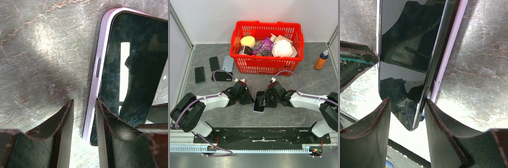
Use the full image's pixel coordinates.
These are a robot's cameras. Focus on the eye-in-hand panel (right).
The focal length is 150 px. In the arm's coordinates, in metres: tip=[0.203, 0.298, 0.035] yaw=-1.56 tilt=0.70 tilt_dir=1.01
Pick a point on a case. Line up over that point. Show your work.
Case: at (449, 45)
Where the gripper would land: (414, 96)
Offset right in the picture: about 0.027 m
Offset up in the picture: about 0.054 m
Picture right, in the arm's axes = (cos(yaw), sin(yaw)) = (cos(-1.56), sin(-1.56)) = (0.011, -1.000)
Picture up, in the arm's axes = (-sin(yaw), cos(yaw)) = (1.000, 0.011)
Move = offset right * picture right + offset up * picture up = 0.027 * (0.011, -1.000) + 0.054 * (1.000, 0.011) = (0.054, -0.026) m
New position = tip + move = (0.203, 0.298) + (0.054, -0.026) = (0.257, 0.272) m
Length of the move = sqrt(0.054^2 + (-0.026)^2) = 0.060 m
Lined up before the move (within 0.02 m)? 0.060 >= 0.02, so no
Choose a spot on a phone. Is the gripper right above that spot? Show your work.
Phone: at (409, 42)
Where the gripper would land: (414, 96)
Offset right in the picture: about -0.008 m
Offset up in the picture: about 0.054 m
Picture right, in the arm's axes = (cos(yaw), sin(yaw)) = (cos(-1.56), sin(-1.56)) = (0.011, -1.000)
Picture up, in the arm's axes = (-sin(yaw), cos(yaw)) = (1.000, 0.011)
Move = offset right * picture right + offset up * picture up = -0.008 * (0.011, -1.000) + 0.054 * (1.000, 0.011) = (0.054, 0.009) m
New position = tip + move = (0.203, 0.298) + (0.054, 0.009) = (0.257, 0.307) m
Length of the move = sqrt(0.054^2 + 0.009^2) = 0.055 m
Lined up (within 0.02 m)? 0.055 >= 0.02, so no
